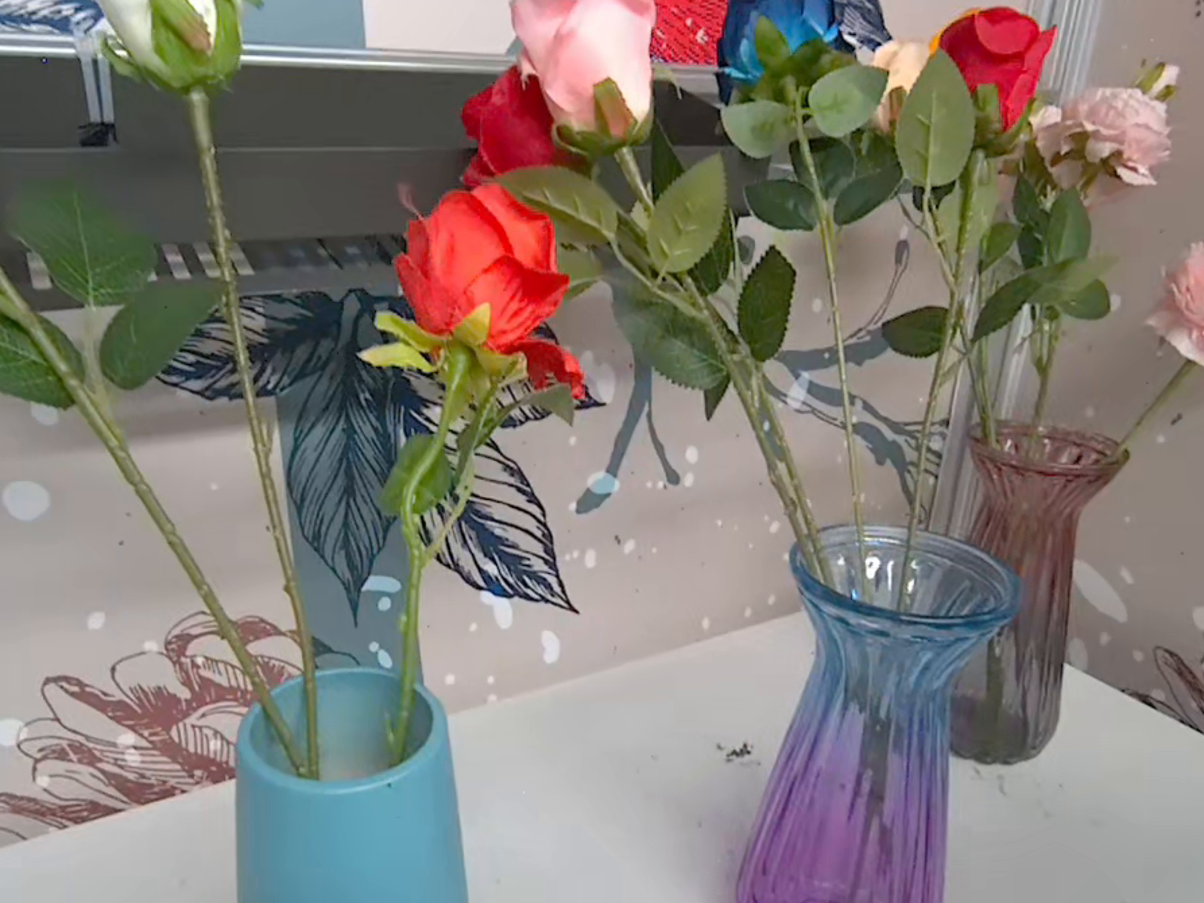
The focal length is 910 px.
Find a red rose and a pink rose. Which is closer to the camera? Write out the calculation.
Red rose: pixel (1002, 50), depth ≈ 43.7 cm
Pink rose: pixel (580, 28), depth ≈ 34.0 cm
Comparison: 34.0 < 43.7
Closer: pink rose
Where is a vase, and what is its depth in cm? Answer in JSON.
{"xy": [840, 882], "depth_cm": 44.4}
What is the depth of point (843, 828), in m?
0.439
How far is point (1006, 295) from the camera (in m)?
0.447
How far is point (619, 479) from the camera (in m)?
0.745
